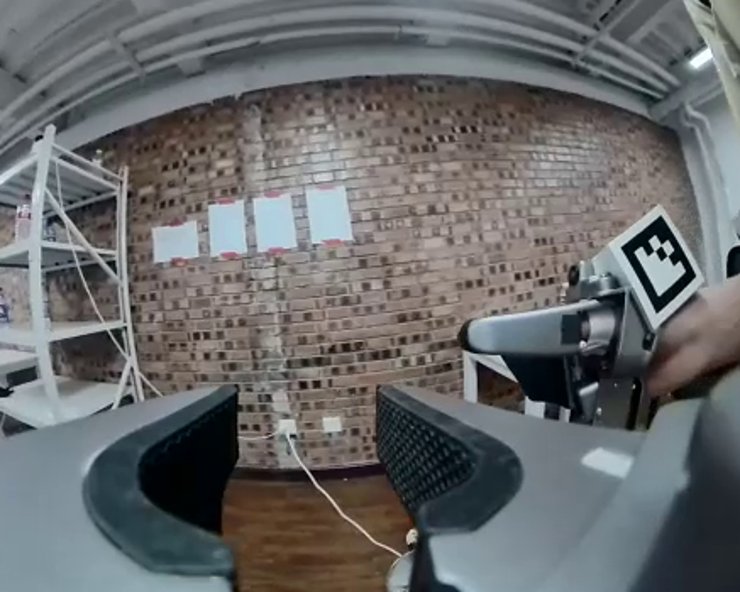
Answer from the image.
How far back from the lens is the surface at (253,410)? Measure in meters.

The surface at (253,410) sits 1.26 metres from the camera.

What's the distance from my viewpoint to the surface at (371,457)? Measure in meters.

The camera sees the surface at (371,457) at a depth of 1.37 metres.

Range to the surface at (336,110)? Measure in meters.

The camera is separated from the surface at (336,110) by 1.24 metres.

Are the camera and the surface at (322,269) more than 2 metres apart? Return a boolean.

False

